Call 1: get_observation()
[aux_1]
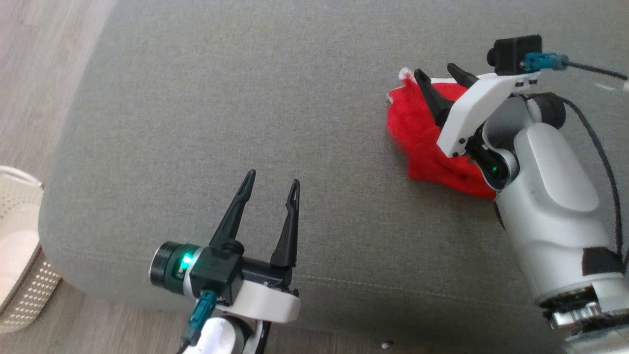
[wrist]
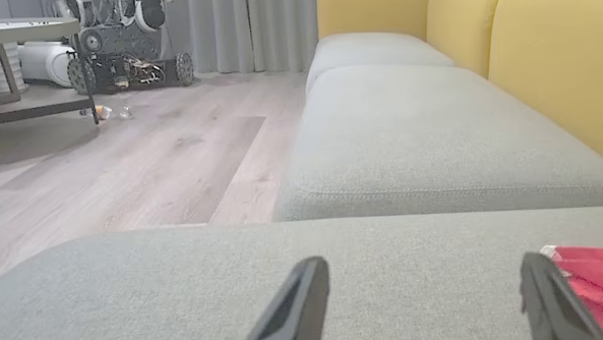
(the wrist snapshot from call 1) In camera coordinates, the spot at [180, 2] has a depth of 3.8 m.
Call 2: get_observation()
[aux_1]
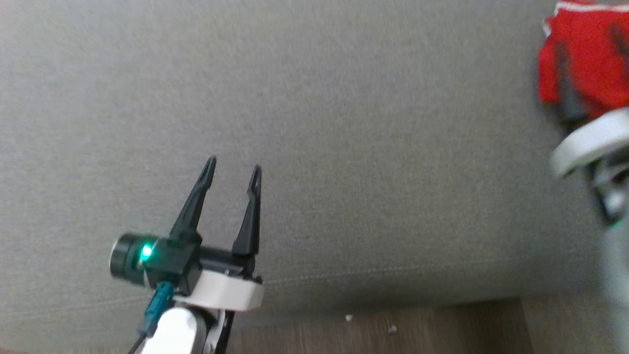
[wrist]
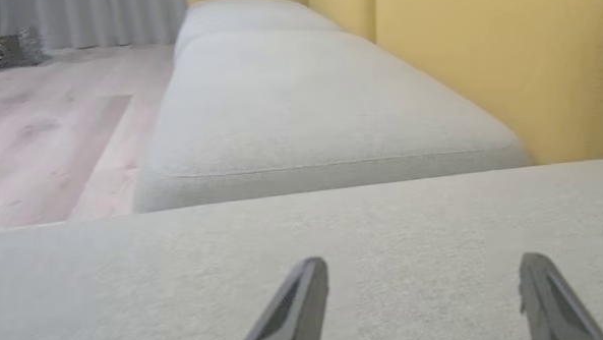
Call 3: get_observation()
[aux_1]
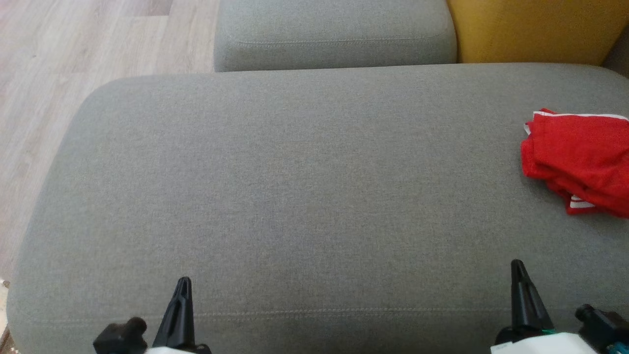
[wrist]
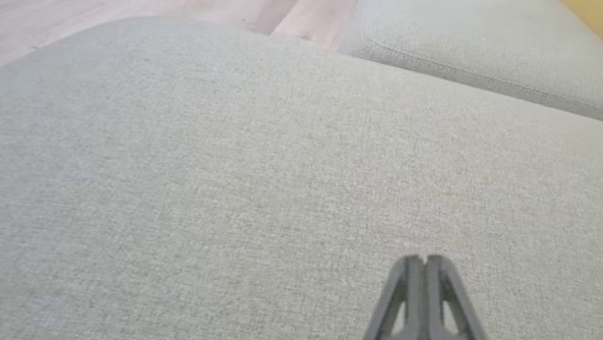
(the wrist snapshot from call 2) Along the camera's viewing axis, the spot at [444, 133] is 0.7 m out.
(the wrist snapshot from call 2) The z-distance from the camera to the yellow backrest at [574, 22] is 0.7 m.
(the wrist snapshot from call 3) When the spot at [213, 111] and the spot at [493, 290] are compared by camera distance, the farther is the spot at [213, 111].
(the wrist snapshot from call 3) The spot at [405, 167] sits 0.3 m from the camera.
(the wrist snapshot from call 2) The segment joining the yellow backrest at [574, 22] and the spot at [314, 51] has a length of 0.7 m.
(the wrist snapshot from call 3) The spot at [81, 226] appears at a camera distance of 0.3 m.
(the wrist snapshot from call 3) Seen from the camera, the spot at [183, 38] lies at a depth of 0.5 m.
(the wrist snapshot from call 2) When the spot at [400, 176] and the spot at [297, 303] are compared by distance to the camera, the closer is the spot at [297, 303].
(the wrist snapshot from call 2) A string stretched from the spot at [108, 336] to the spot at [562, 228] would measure 0.3 m.
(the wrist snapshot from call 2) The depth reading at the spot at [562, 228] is 0.4 m.
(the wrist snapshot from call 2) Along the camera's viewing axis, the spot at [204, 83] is 1.0 m out.
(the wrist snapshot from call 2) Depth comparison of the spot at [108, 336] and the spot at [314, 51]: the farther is the spot at [314, 51].
